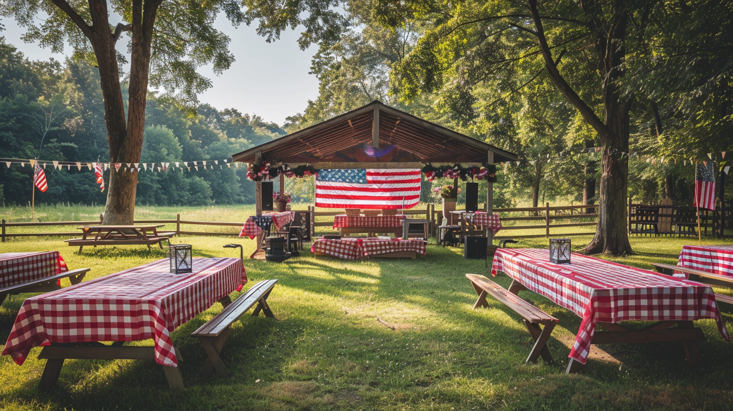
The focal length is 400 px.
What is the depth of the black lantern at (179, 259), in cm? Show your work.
Edge pixels: (180, 244), (180, 273)
Physical size ≈ 28.8 cm
Size in pixels = 273 − 244 = 29 px
Depth = focal length × physical size ÷ size in pixels = 400 × 28.8 ÷ 29 = 397.2 cm
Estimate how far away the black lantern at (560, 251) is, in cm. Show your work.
Edge pixels: (560, 238), (560, 263)
Physical size ≈ 27.8 cm
Size in pixels = 263 − 238 = 25 px
Depth = focal length × physical size ÷ size in pixels = 400 × 27.8 ÷ 25 = 444.8 cm
